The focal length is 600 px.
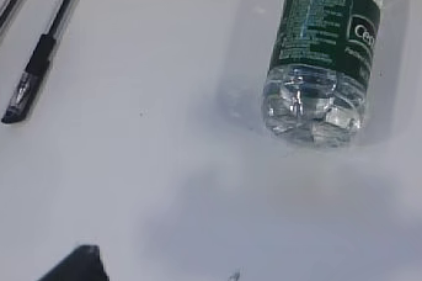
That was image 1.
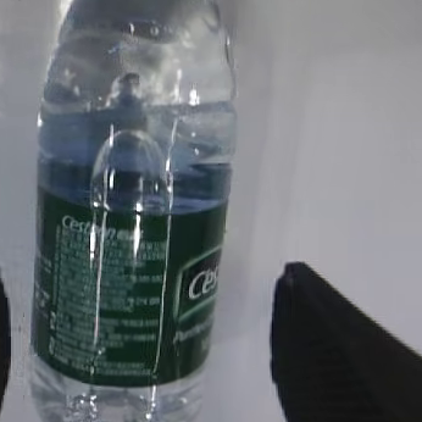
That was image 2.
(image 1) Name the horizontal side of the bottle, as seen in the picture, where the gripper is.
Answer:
left
